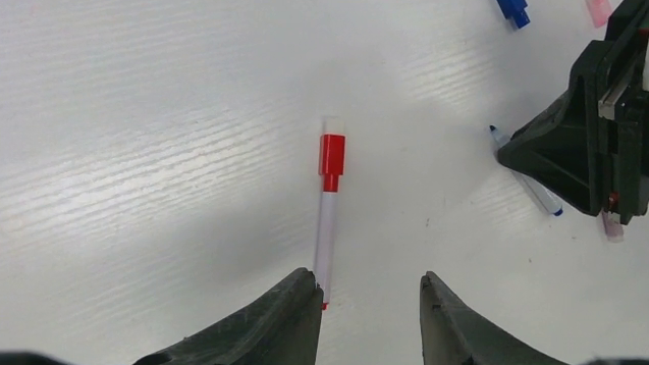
Is it false that the blue cap at (509, 0) sits right of the photo's centre?
[a] no [b] yes
a

If the blue cap at (509, 0) were pushed directly away from the whitish red-tipped pen at (326, 235), would it move to the right or left in the image?
[a] right [b] left
a

